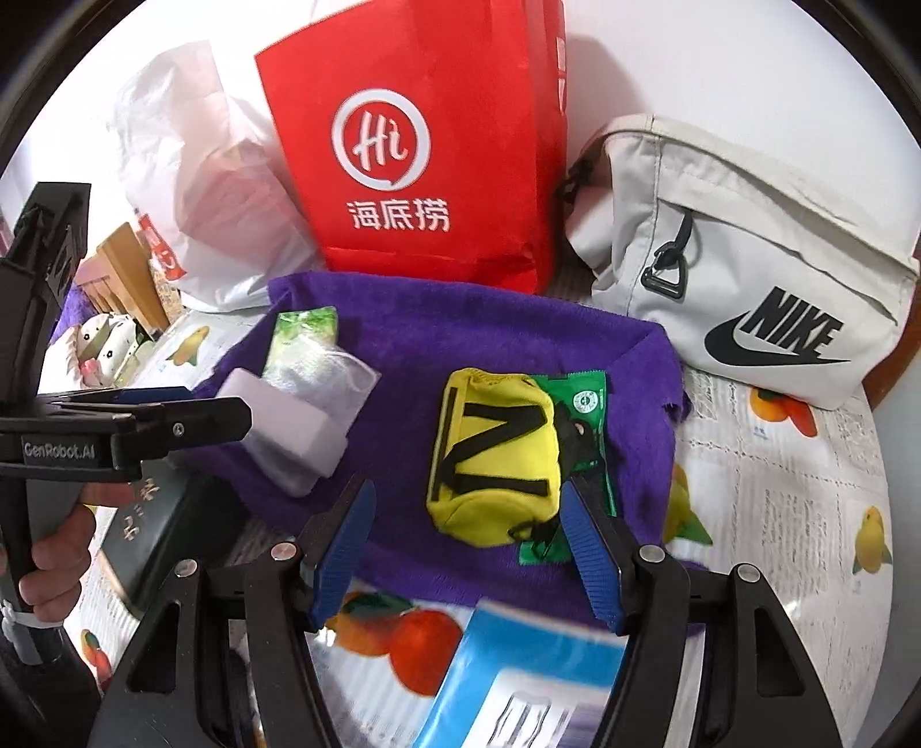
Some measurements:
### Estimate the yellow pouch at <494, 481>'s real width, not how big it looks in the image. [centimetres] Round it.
I'd estimate 7cm.

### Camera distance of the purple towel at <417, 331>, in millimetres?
The purple towel at <417, 331> sits about 294mm away.

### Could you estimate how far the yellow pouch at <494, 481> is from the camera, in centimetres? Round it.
Approximately 18cm.

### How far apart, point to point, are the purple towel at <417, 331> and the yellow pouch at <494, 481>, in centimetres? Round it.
About 16cm, straight-line.

